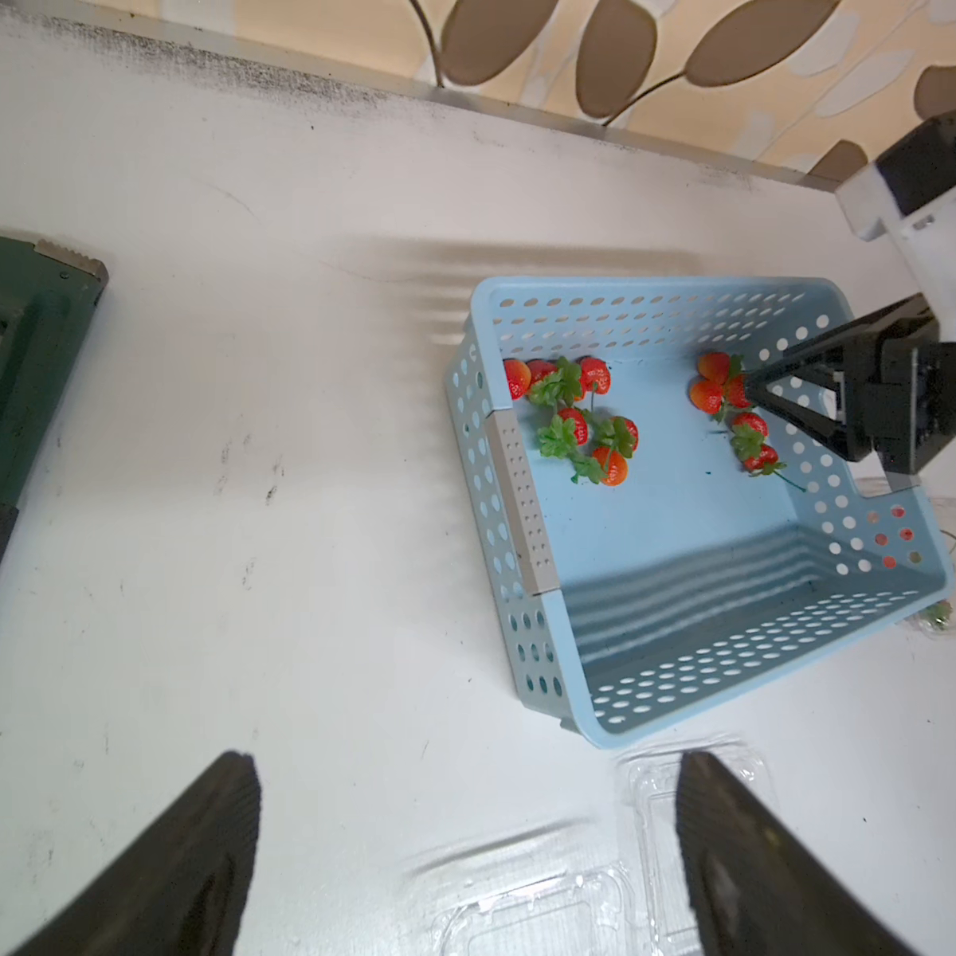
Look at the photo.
how much to nudge the hand left or right for the light blue perforated plastic basket located at 675,585
Answer: right: 13.8 centimetres
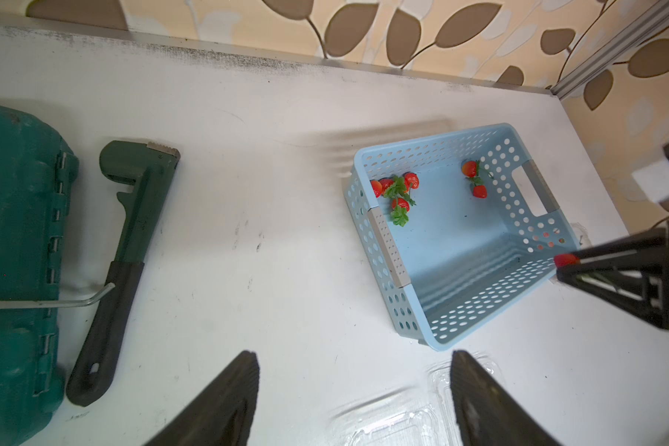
how much to nudge the hand left or right for the container located at 456,265
Answer: right: 15.0 centimetres
